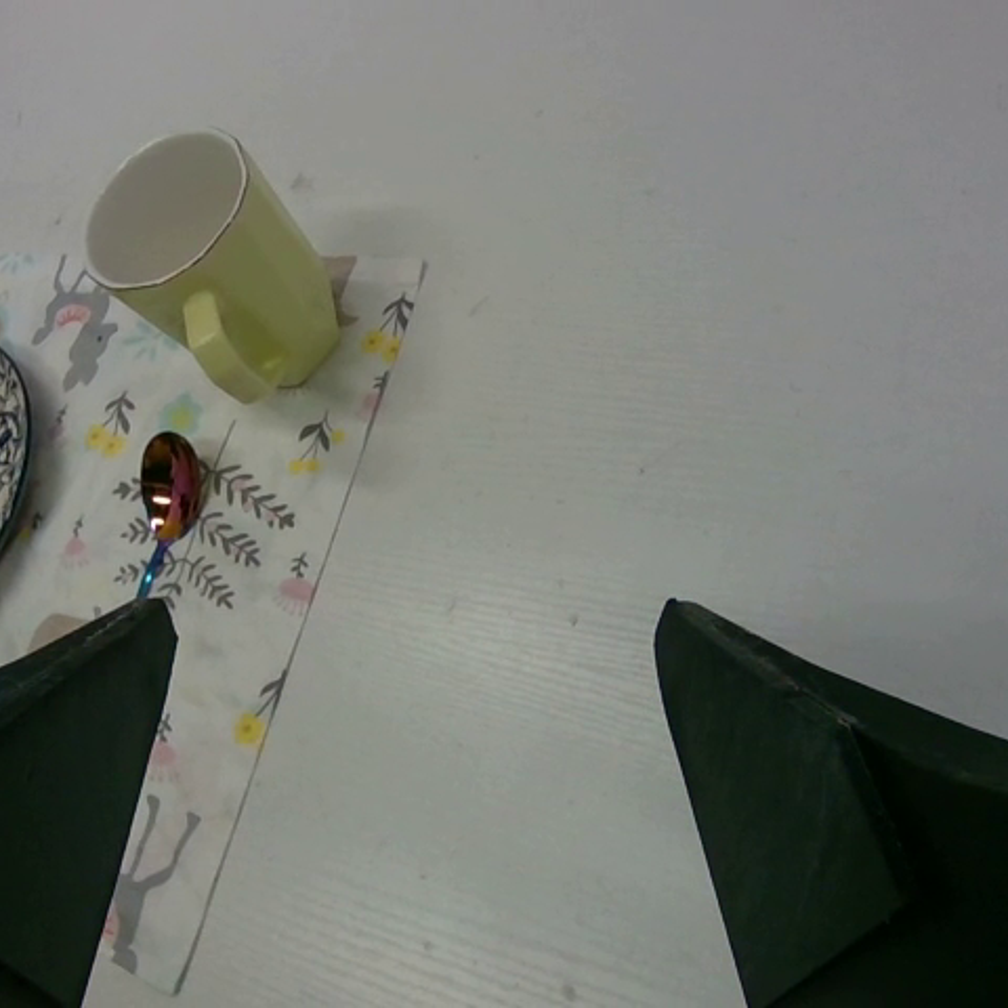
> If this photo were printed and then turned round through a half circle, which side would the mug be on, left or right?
right
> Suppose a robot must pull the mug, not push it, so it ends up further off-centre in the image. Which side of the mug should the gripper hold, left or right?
left
